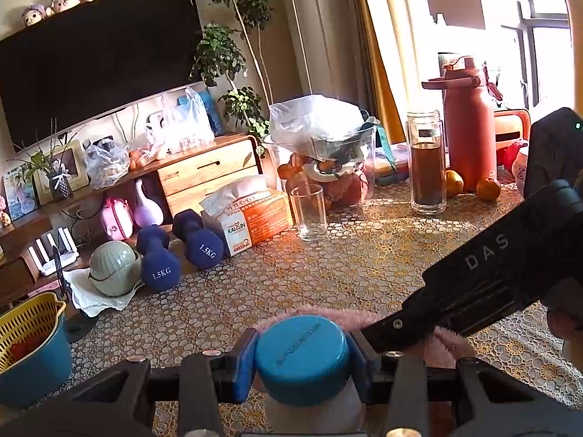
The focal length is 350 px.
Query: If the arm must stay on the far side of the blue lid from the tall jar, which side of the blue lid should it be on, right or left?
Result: Left.
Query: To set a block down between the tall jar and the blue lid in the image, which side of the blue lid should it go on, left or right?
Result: Right.
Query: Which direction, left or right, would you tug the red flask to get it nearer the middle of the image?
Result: Left.
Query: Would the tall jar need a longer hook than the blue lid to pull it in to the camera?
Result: Yes.
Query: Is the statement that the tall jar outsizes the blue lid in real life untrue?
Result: No.
